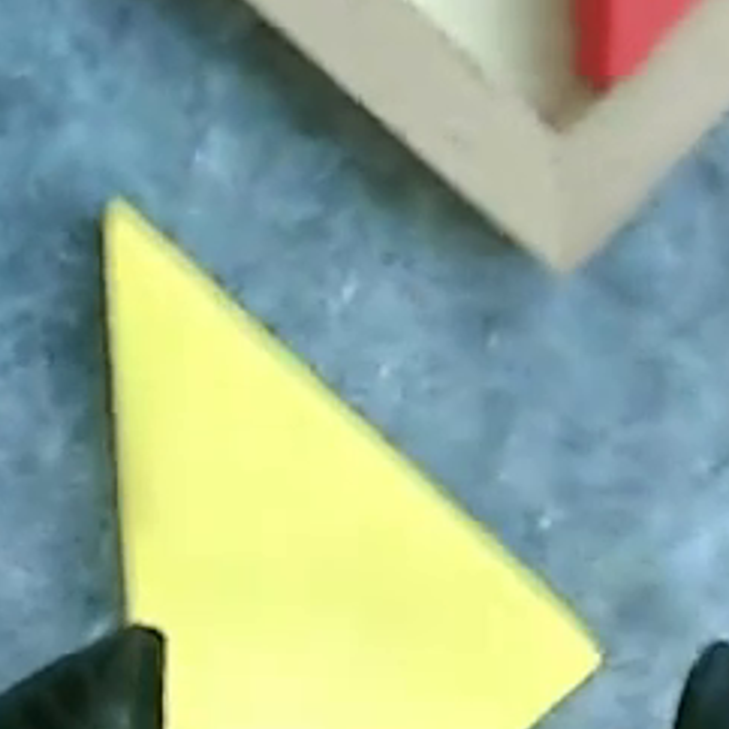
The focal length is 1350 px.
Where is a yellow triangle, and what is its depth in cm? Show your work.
Position in the image: (366, 652)
Endpoints: (142, 620), (548, 591)
Span in pixels = √((548 - 142)² + (620 - 591)²) = 407 px
Actual span ≈ 4.2 cm
Distance from the camera = focal length × actual span / span in pixels = 1350 × 4.2 / 407 = 13.9 cm
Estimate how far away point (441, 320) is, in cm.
13.5
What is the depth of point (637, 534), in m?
0.142
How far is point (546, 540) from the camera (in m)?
0.142
